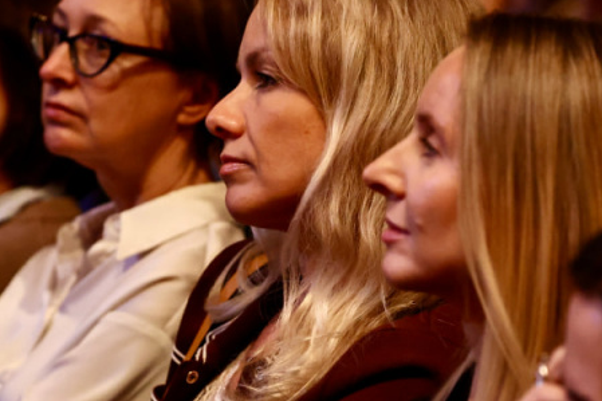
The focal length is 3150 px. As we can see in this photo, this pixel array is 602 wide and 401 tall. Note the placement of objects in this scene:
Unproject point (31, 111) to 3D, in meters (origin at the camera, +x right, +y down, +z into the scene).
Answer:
(-0.49, -0.16, 5.70)

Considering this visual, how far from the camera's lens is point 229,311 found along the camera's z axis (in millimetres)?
4059

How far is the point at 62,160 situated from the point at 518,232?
308 centimetres

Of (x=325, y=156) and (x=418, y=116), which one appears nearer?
(x=418, y=116)

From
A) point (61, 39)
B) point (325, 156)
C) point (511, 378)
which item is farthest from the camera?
point (61, 39)

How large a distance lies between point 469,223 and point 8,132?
9.84 ft

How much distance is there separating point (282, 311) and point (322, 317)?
20 centimetres

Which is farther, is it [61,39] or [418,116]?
[61,39]

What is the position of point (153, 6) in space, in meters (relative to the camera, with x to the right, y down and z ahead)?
(-0.22, -0.29, 4.79)

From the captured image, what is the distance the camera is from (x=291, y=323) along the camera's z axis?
11.9ft

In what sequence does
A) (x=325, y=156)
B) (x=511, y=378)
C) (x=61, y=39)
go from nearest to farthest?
(x=511, y=378), (x=325, y=156), (x=61, y=39)

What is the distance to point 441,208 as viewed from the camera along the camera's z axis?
295 cm

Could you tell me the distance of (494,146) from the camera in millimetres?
2790

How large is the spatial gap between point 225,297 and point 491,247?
144cm

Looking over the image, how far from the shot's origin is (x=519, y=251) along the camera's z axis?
278 centimetres

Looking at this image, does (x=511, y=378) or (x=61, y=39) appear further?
(x=61, y=39)

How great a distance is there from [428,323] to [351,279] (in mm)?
146

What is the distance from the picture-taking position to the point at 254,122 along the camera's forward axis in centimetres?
384

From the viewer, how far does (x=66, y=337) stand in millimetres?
4676

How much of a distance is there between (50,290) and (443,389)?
2099mm

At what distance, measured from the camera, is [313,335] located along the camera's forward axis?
3.53 m

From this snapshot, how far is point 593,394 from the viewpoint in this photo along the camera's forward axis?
219 cm

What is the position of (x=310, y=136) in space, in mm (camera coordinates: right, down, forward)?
(11, -78, 3801)
